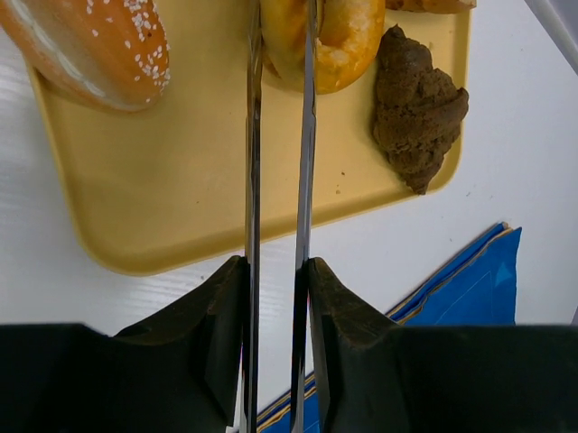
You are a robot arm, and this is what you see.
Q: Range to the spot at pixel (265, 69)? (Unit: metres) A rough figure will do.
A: 0.21 metres
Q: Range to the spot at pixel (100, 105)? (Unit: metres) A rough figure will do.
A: 0.15 metres
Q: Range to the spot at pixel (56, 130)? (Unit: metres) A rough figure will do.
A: 0.16 metres
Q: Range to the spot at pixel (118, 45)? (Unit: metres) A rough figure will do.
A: 0.13 metres
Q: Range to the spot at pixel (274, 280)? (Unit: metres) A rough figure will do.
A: 0.25 metres
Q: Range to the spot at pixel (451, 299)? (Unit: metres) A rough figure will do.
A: 0.38 metres
